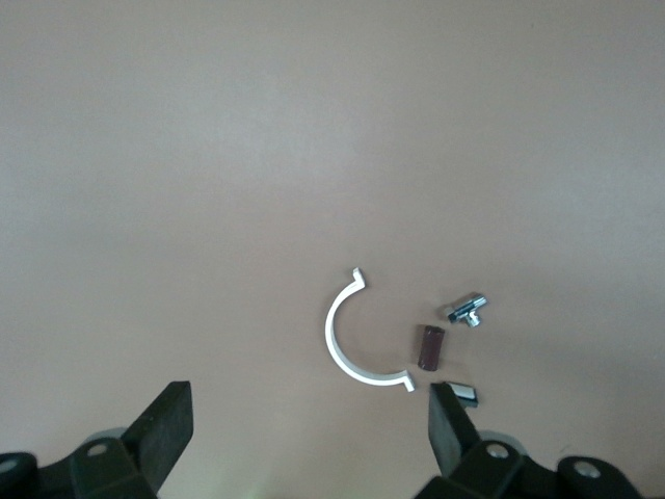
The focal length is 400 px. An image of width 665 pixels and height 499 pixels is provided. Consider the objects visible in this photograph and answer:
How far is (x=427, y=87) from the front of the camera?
1.813ft

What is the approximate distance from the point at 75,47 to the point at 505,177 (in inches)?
26.67

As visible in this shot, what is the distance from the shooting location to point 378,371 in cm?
62.3

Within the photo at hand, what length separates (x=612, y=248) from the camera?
54.7 cm

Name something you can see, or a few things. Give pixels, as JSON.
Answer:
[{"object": "white half-ring", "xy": [331, 339]}]

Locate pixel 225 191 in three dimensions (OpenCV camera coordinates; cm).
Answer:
(-16.8, -9.5, 61.7)

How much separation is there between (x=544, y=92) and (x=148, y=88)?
22.55 inches

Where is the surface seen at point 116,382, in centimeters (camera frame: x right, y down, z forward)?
(-38.0, 22.2, 69.4)

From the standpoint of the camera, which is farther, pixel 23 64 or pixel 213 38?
pixel 23 64

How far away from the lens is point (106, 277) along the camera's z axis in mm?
668

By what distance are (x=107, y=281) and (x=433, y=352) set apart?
1.771ft

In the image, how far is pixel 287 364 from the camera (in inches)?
25.31

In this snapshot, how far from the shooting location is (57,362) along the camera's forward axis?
70.6 centimetres

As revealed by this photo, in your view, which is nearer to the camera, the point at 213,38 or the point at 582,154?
the point at 582,154

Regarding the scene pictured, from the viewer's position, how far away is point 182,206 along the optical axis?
0.63 metres

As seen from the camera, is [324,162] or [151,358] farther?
[151,358]

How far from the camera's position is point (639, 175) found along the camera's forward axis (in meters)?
0.53

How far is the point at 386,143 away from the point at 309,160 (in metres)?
0.11
